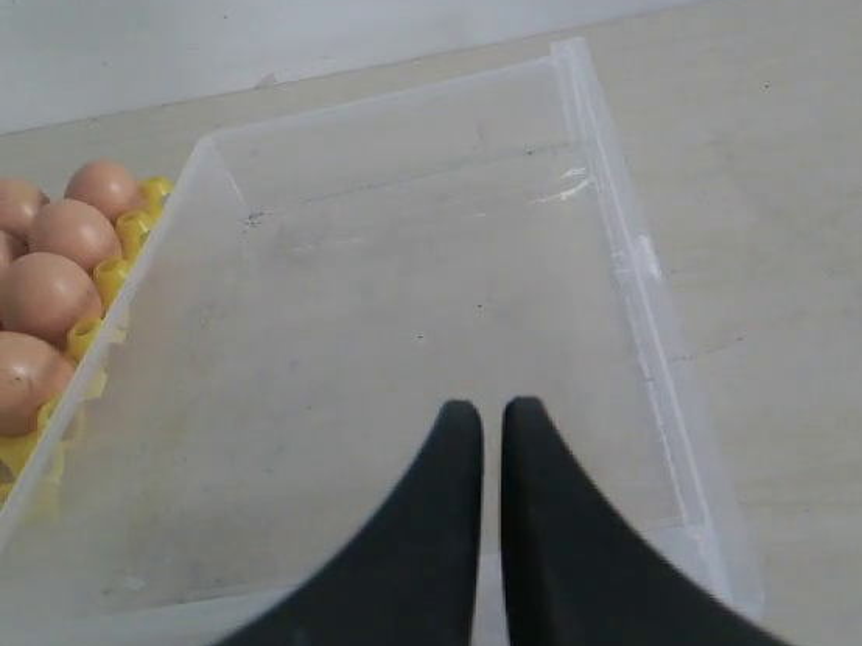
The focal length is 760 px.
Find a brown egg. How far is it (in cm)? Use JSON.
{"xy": [47, 291], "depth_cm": 35.8}
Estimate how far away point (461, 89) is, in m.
0.49
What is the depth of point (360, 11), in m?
0.66
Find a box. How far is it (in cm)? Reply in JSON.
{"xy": [353, 265], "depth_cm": 44.5}
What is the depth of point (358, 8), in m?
0.65
